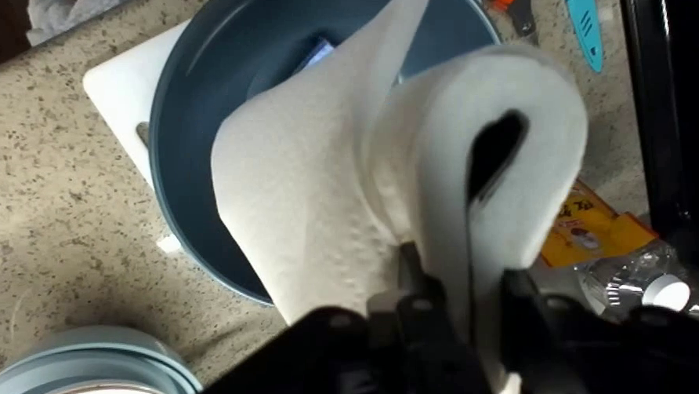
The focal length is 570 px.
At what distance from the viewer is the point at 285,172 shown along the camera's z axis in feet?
0.675

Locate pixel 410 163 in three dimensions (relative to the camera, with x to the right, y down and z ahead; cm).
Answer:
(1.7, -0.9, 15.9)

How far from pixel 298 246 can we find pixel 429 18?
1.069ft

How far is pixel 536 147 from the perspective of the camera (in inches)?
6.29

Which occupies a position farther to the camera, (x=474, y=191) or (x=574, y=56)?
(x=574, y=56)

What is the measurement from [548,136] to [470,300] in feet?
0.166

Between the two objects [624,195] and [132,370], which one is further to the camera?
[624,195]

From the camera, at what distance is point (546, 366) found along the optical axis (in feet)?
0.357

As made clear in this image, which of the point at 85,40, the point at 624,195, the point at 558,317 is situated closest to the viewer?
the point at 558,317

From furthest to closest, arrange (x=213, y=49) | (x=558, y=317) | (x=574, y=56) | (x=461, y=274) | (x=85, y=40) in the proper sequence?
(x=574, y=56) → (x=85, y=40) → (x=213, y=49) → (x=461, y=274) → (x=558, y=317)

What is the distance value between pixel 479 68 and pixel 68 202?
19.22 inches

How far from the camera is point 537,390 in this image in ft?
0.387

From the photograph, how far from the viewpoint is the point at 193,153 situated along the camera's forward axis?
1.471 feet

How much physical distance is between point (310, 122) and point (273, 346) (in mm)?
106

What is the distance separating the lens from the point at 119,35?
1.644 feet

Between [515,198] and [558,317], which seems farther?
[515,198]

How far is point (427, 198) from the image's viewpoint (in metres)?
0.155

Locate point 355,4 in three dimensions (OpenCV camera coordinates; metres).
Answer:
(0.005, -0.159, 0.486)

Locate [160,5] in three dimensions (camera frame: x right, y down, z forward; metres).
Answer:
(-0.161, -0.162, 0.502)

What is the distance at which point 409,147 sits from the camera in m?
0.160

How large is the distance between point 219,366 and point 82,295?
0.566 ft

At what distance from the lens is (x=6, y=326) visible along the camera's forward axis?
0.569m

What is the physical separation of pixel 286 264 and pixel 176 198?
255 millimetres
